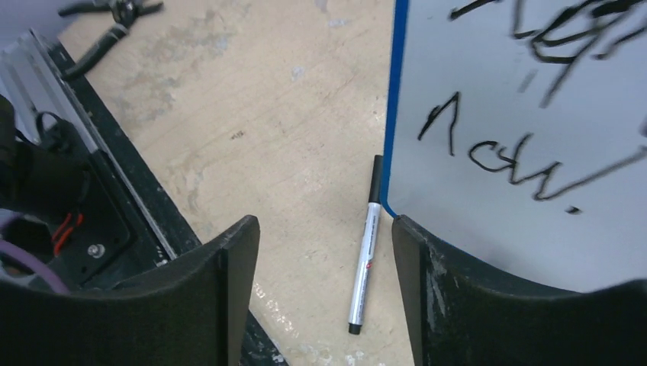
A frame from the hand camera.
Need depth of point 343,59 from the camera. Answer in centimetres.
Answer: 32.9 cm
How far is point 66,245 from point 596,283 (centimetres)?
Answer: 42.8 cm
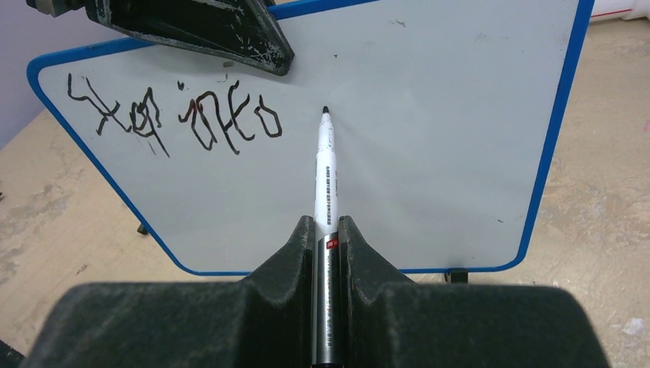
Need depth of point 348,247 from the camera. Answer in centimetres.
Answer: 10.6 cm
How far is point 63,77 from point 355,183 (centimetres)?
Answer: 18.4 cm
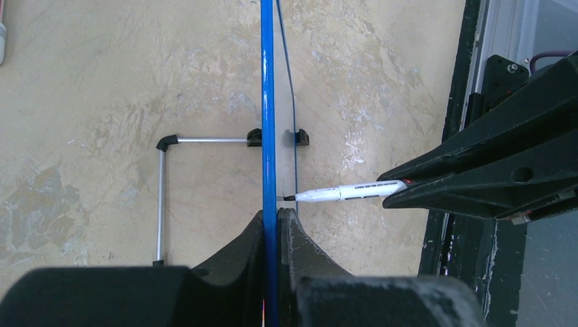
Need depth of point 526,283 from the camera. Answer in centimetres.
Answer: 38.9 cm
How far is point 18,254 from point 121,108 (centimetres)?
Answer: 17.4 cm
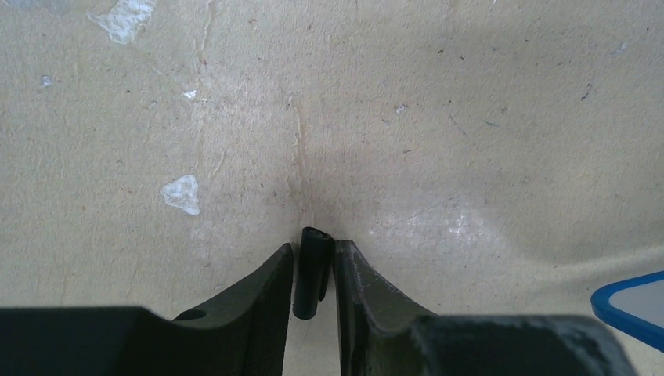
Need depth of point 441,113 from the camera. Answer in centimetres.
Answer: 13.7 cm
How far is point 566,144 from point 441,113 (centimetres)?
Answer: 5.7 cm
